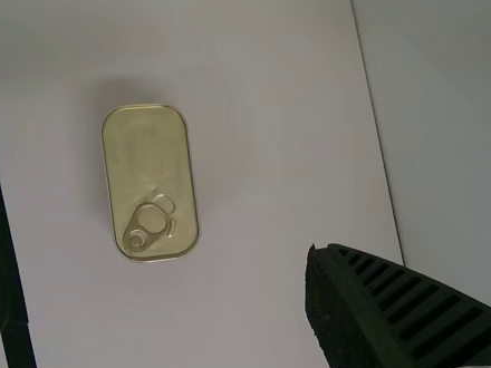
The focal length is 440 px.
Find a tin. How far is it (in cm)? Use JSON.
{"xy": [148, 171], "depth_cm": 27.9}
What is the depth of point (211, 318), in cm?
33.1
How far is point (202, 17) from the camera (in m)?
0.338
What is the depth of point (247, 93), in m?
0.343
